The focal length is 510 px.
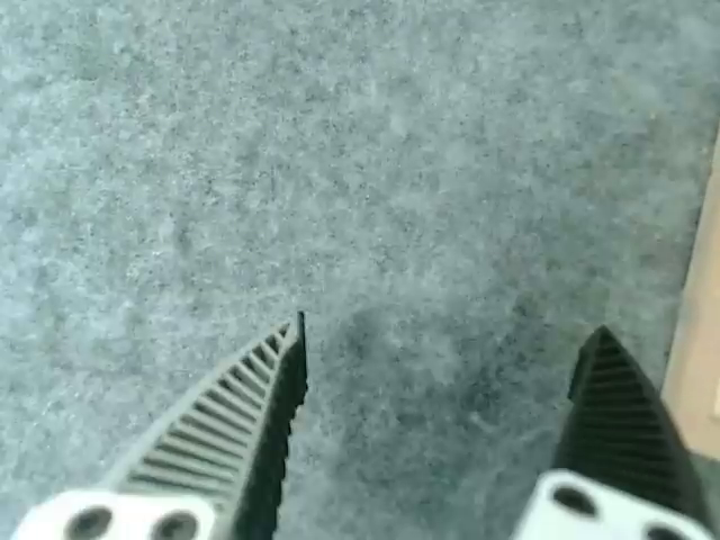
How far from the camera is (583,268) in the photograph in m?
0.17

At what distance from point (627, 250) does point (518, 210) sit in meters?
0.04

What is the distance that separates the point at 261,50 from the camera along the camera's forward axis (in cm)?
17.4

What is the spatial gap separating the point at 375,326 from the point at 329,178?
2.04 inches

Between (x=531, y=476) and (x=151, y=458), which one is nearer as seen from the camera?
(x=151, y=458)

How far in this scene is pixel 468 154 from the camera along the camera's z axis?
0.566 ft

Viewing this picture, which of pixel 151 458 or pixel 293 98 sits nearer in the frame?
pixel 151 458

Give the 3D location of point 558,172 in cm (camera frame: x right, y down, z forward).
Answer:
(7.1, -3.0, 17.2)

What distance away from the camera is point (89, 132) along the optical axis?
172mm

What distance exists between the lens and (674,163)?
0.17 meters

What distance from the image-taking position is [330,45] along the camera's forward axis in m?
0.17

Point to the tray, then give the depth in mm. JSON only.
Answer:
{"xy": [699, 339], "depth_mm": 163}

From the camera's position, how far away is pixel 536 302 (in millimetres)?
170

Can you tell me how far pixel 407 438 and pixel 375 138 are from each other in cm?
10.0

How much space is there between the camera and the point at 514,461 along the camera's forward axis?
167 mm

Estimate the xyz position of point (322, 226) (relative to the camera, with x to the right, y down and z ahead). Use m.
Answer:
(-0.009, -0.012, 0.171)

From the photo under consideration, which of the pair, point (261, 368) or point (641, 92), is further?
point (641, 92)

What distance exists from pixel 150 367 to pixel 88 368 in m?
0.02
